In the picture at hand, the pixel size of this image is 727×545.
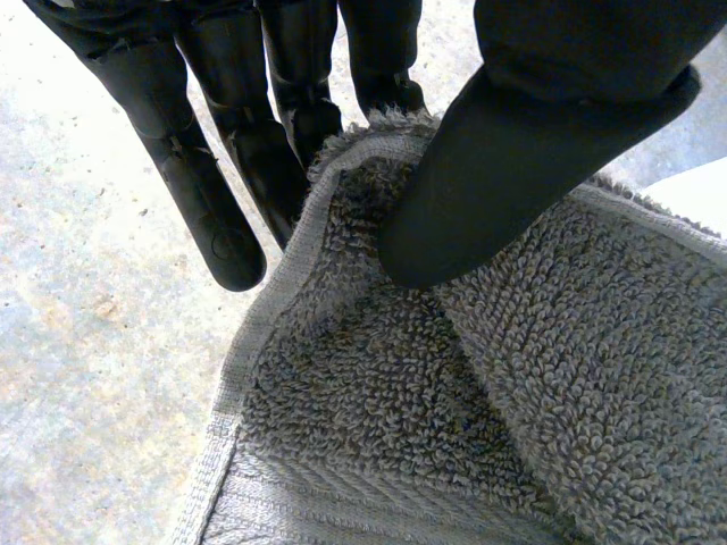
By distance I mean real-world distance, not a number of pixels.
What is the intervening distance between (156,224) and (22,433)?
310 mm

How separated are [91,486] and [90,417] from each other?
0.284 ft

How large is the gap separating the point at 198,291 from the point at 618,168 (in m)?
0.83

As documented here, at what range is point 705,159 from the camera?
97.4 cm

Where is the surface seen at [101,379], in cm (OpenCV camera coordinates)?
(-34.7, 13.7, 58.3)

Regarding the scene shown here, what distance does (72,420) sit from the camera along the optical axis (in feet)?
1.86

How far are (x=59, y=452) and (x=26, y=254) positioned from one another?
0.846 feet

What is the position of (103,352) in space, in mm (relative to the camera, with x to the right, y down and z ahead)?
(-346, 101, 588)

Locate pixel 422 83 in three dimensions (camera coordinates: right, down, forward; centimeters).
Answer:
(10.2, -34.1, 78.6)

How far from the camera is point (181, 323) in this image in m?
0.62

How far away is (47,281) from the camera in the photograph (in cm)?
57.9

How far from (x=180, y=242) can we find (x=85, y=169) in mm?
158

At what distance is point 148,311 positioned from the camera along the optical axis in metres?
0.61

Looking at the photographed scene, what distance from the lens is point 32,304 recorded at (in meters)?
0.57

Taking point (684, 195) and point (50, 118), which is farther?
point (684, 195)

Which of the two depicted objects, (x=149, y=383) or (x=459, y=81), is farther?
(x=459, y=81)

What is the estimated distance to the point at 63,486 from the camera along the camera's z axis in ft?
1.82

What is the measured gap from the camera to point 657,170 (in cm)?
92.7

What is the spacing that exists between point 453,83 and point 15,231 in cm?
72.1

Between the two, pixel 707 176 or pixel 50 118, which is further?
pixel 707 176

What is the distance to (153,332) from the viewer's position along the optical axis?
60.9 centimetres
